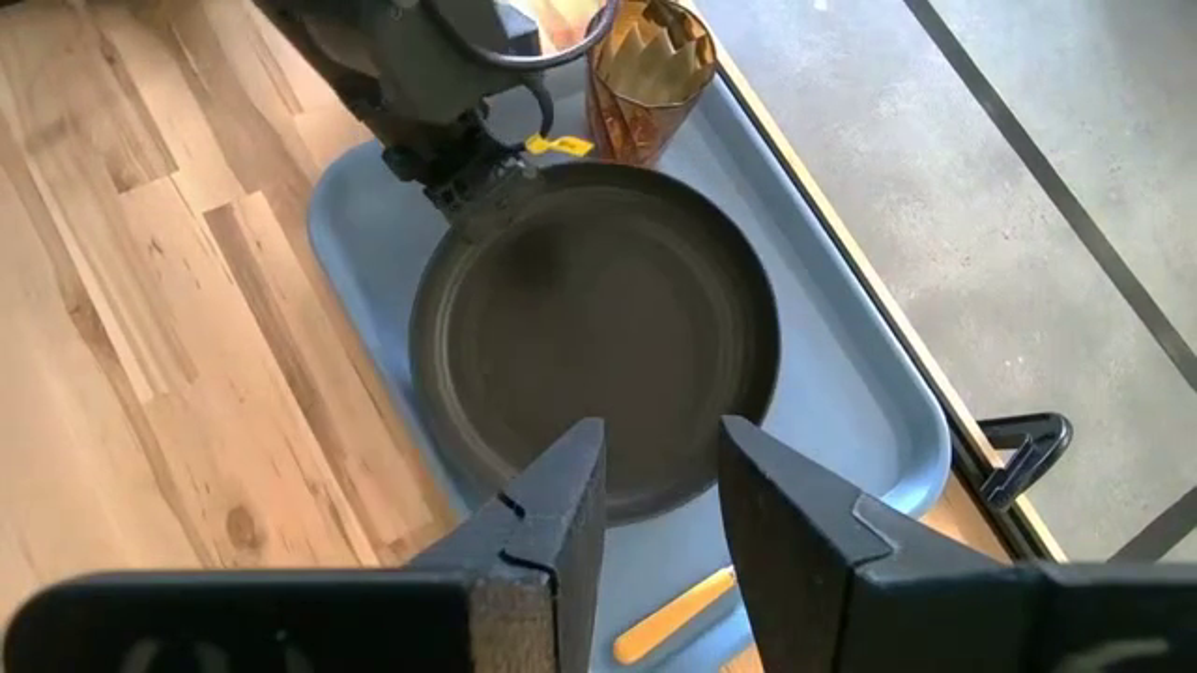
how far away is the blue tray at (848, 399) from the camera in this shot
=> 48.5cm
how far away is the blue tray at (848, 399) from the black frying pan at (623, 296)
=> 20.0cm
